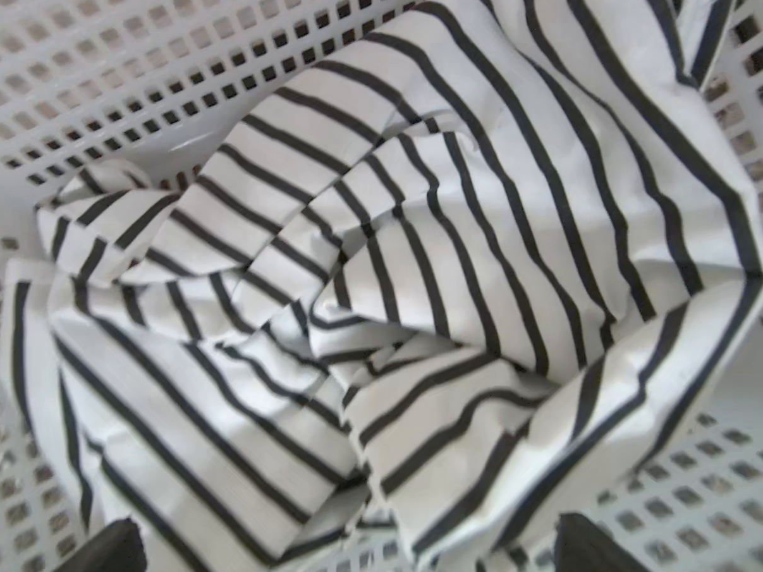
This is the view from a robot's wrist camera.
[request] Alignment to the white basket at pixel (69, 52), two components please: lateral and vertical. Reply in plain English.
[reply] The move is 109 millimetres left and 94 millimetres up.
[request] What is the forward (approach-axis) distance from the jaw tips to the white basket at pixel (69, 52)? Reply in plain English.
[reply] Approx. 122 millimetres.
